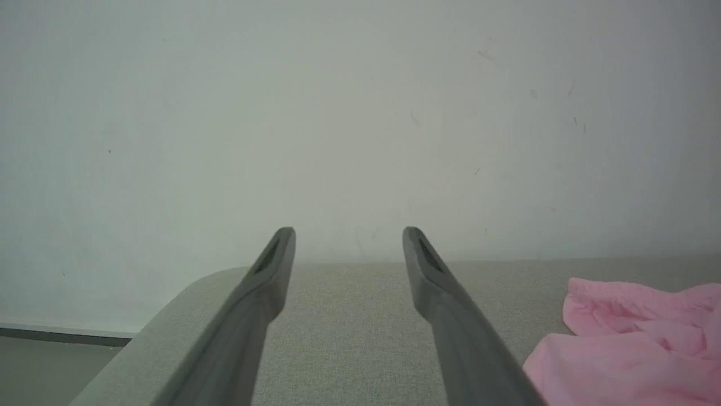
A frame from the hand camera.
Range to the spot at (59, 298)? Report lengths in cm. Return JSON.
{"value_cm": 78.1}
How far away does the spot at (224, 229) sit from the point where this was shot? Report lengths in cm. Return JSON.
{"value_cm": 63.0}
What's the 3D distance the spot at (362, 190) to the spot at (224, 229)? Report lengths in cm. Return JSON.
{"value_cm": 33.3}
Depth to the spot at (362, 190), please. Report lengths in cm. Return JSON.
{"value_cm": 56.2}
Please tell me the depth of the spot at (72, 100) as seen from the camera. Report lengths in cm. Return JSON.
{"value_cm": 55.0}
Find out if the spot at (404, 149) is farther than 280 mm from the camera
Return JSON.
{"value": true}
